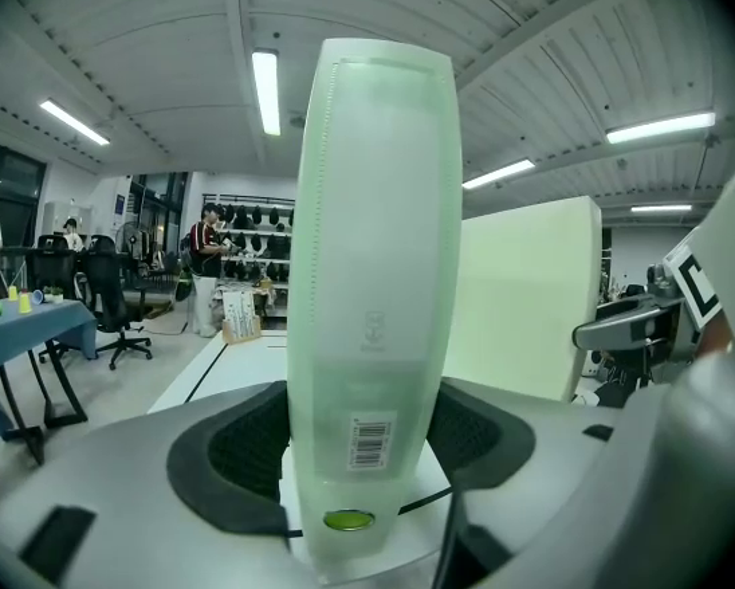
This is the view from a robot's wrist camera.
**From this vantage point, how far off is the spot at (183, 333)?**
~6.8 ft

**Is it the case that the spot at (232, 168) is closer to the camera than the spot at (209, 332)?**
no

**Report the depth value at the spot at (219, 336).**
~1.6 ft

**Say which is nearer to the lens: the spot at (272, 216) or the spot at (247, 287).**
the spot at (247, 287)

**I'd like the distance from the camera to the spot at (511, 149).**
~7.2 ft

